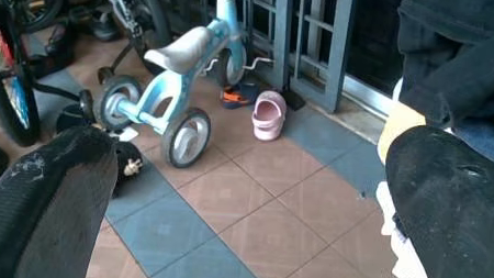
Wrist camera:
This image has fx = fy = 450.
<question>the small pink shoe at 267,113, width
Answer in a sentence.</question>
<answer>In reality, the small pink shoe at 267,113 is 10.2 cm wide.</answer>
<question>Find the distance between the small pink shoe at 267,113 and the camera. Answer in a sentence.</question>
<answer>Looking through the camera, the small pink shoe at 267,113 is about 138.5 cm away.</answer>
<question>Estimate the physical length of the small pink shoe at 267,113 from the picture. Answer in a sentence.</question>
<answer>At its longest, the small pink shoe at 267,113 measures roughly 16.1 cm.</answer>
